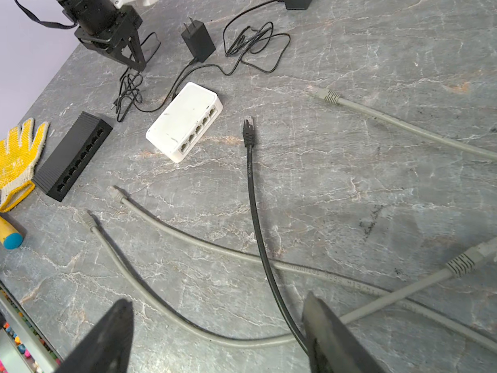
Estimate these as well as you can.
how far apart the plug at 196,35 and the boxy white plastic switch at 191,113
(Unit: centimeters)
13.1 cm.
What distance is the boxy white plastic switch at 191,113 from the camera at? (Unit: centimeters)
37.4 cm.
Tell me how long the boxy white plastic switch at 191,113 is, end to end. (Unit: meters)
0.105 m.
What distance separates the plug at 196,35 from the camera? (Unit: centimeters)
42.5 cm.
